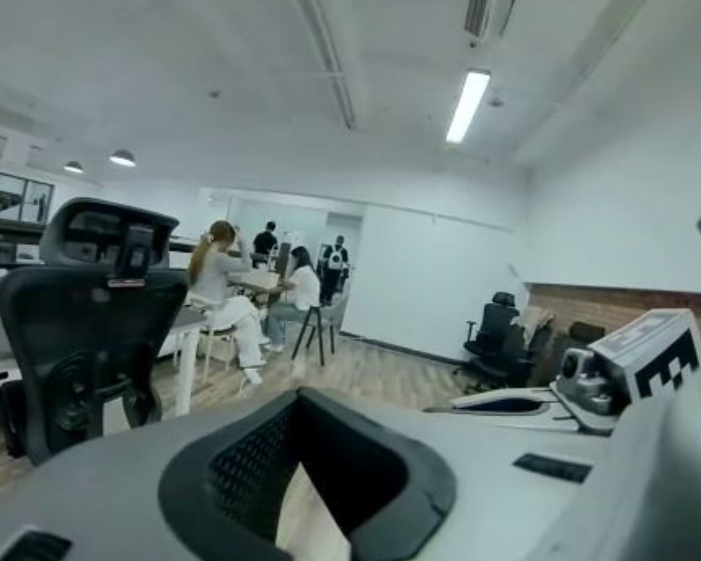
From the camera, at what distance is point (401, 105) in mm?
2887

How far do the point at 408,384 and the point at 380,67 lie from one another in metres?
3.491

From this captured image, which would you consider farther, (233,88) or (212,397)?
(233,88)

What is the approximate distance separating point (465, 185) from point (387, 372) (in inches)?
110.26

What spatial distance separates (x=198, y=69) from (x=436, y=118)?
10.840ft

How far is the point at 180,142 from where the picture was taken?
355.0cm

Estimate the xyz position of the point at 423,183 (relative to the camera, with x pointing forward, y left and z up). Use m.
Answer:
(3.451, -1.090, 1.392)

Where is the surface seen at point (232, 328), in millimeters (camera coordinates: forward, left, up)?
(1857, 962, -413)

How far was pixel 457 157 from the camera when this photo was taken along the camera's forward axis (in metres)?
3.395

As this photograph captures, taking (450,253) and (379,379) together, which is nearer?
(379,379)

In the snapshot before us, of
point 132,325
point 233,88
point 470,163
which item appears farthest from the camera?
point 470,163

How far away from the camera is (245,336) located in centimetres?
198.8

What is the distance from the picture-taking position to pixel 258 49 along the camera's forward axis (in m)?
2.010

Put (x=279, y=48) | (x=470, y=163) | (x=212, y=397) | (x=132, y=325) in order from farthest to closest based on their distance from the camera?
(x=470, y=163)
(x=279, y=48)
(x=212, y=397)
(x=132, y=325)

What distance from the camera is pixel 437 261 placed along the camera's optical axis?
3.503m

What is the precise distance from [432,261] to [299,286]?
199.5cm

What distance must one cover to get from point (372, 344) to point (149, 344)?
10.743 feet

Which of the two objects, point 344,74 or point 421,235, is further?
point 421,235

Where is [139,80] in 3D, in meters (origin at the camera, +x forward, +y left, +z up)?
(2.029, 2.873, 2.895)

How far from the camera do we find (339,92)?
263.7 centimetres

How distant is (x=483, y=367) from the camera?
2.709 m

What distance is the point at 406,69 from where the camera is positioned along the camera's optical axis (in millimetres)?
2201

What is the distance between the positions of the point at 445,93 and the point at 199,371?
392.7 cm
